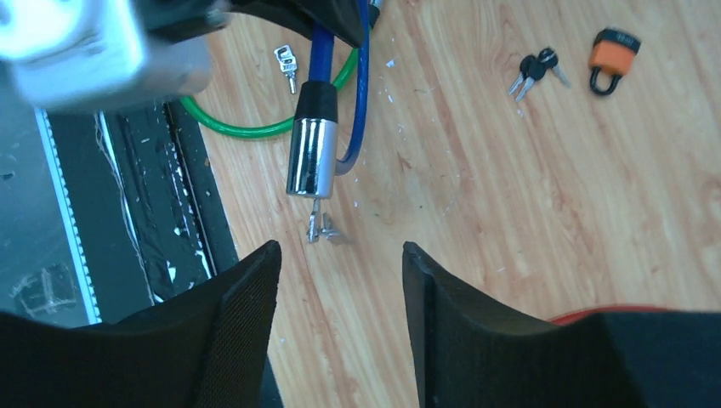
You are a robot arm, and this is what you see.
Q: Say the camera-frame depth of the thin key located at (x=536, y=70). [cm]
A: The depth is 41.7 centimeters.
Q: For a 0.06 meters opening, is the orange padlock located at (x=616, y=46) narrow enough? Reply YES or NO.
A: YES
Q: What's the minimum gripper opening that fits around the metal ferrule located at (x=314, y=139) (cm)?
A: That'd be about 2.4 centimeters.
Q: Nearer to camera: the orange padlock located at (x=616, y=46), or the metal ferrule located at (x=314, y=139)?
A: The metal ferrule is nearer the lens.
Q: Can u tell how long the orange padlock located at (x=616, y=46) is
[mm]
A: Best guess, 72 millimeters.
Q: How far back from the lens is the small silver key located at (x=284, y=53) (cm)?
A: Looks like 40.7 centimeters.
